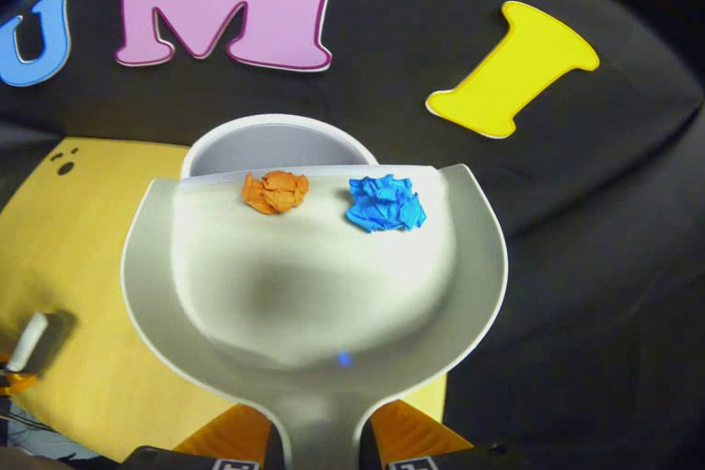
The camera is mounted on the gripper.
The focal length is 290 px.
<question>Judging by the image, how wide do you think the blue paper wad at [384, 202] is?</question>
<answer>4.4 centimetres.</answer>
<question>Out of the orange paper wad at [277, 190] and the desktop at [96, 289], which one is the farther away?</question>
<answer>The desktop.</answer>
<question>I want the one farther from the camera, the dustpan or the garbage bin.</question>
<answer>The garbage bin.</answer>
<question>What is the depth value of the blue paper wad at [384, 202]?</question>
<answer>17.1 centimetres.</answer>
